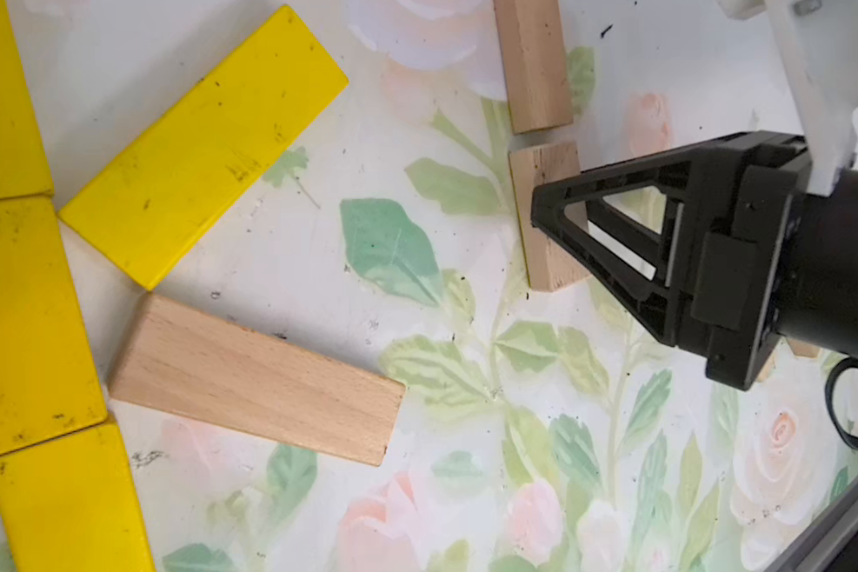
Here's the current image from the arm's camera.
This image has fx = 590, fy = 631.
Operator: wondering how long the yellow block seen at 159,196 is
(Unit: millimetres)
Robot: 88 millimeters
